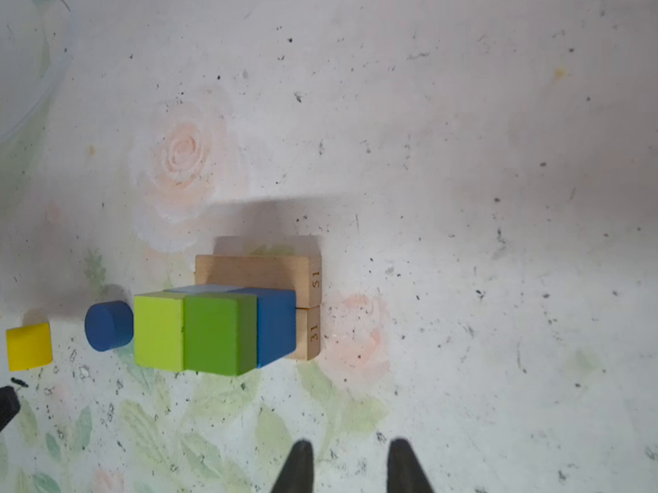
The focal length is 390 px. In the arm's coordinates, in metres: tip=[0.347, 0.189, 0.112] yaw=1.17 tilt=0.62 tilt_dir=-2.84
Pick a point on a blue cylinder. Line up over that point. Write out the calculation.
Blue cylinder: at (110, 318)
Spot straight below the gripper: (433, 351)
Error right in the image ~ -0.205 m
Error up in the image ~ 0.002 m
Image right, in the arm's axes = (cos(yaw), sin(yaw)) = (cos(1.17), sin(1.17)) = (0.390, 0.921)
Image up, in the arm's axes = (-sin(yaw), cos(yaw)) = (-0.921, 0.390)
Move = error right * image right + error up * image up = -0.205 * (0.390, 0.921) + 0.002 * (-0.921, 0.390) = (-0.082, -0.188) m
New position = tip + move = (0.347, 0.189) + (-0.082, -0.188) = (0.265, 0.001) m
Length of the move = sqrt((-0.082)**2 + (-0.188)**2) = 0.205 m
Already lined up (within 0.02 m)? 0.205 >= 0.02, so no
